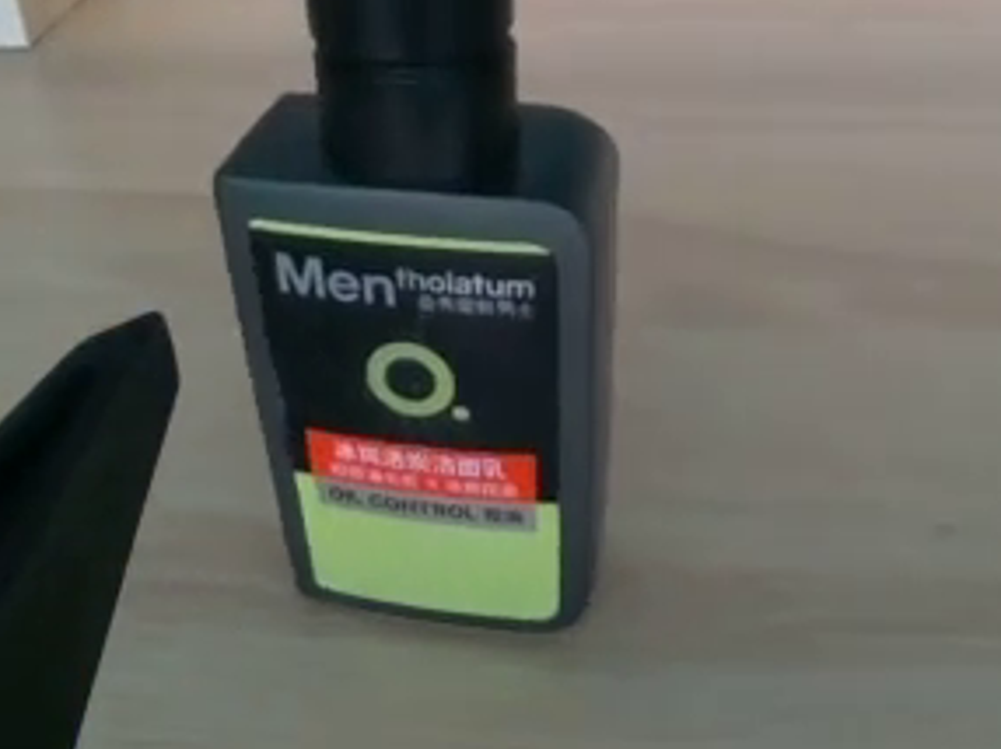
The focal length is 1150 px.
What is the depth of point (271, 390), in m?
0.217
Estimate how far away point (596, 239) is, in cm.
19.5
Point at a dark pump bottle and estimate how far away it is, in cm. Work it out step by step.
Location: (414, 187)
Endpoints: (229, 264), (610, 264)
Span in the image = 610 − 229 = 381 px
Physical span ≈ 6.7 cm
Depth = focal length × physical span / span in the image = 1150 × 6.7 / 381 = 20.2 cm
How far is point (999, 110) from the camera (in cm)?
42.9
